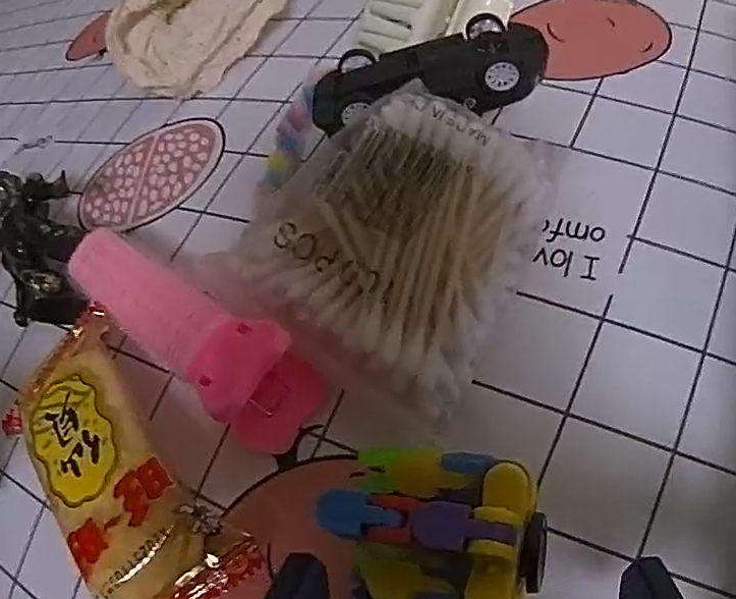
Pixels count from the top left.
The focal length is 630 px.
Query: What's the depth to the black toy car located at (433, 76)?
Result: roughly 182 mm
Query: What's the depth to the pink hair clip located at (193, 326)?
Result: roughly 166 mm
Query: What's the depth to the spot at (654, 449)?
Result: roughly 140 mm
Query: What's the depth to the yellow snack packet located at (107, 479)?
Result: roughly 152 mm
